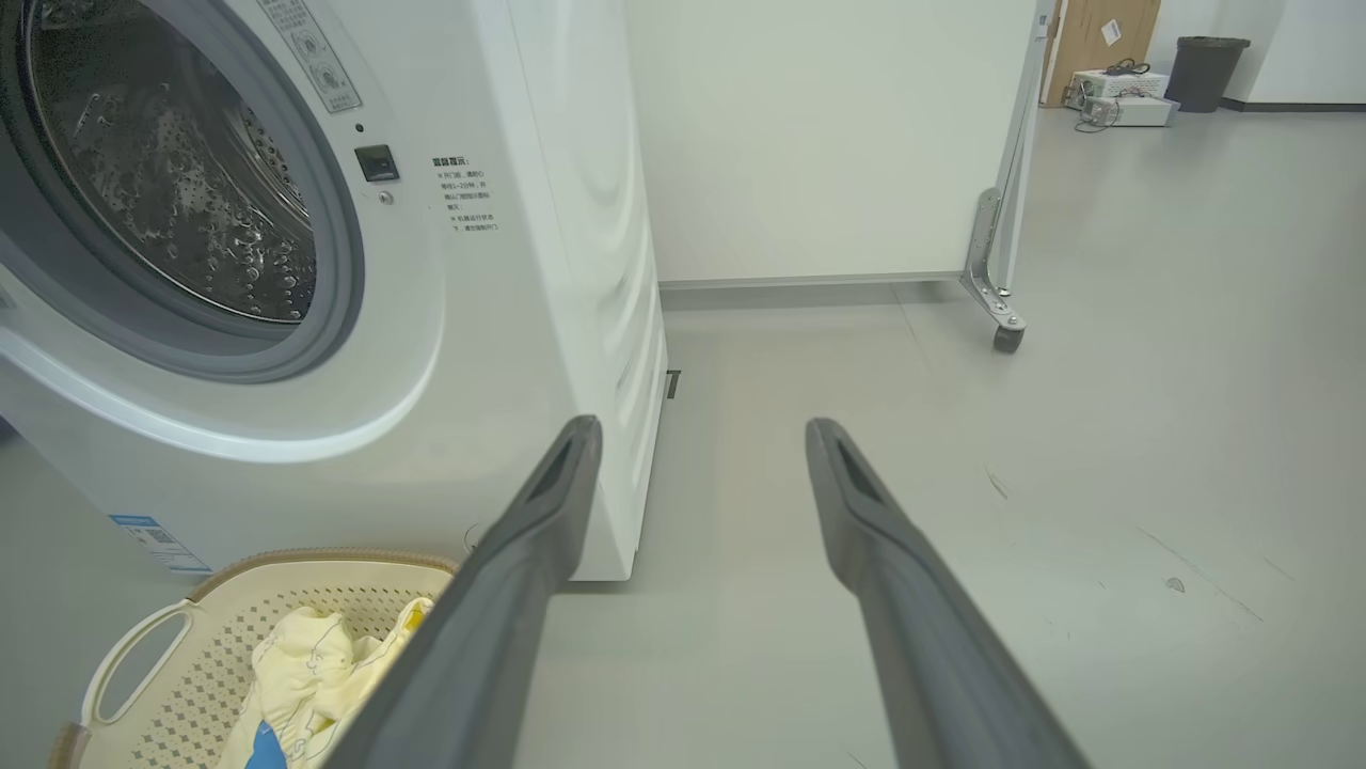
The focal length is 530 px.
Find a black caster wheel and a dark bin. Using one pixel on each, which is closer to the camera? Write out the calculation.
Black caster wheel: at (1007, 334), depth ≈ 90.0 cm
Dark bin: at (1207, 55), depth ≈ 201.7 cm
Depths: 90.0 < 201.7
Closer: black caster wheel
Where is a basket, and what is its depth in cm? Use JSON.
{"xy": [168, 727], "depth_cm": 42.3}
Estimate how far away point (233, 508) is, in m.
0.53
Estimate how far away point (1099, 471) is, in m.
0.69
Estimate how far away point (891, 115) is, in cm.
84.0
